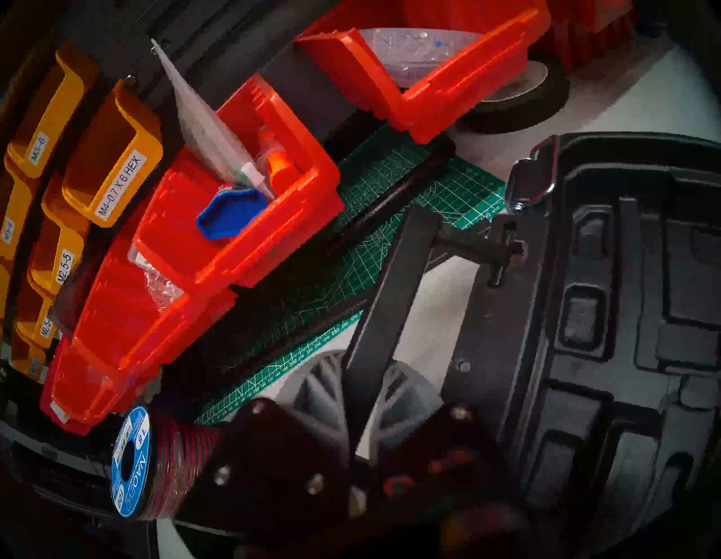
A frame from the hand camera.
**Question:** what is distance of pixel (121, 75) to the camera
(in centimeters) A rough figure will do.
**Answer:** 18 centimeters

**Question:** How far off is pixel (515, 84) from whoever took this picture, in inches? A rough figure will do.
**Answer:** 9 inches

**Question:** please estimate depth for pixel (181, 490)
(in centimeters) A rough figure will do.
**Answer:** 16 centimeters

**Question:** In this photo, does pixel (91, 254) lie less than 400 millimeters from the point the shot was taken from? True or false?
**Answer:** True

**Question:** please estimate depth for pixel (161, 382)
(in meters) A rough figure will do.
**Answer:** 0.29 meters

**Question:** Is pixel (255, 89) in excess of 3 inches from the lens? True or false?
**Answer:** True

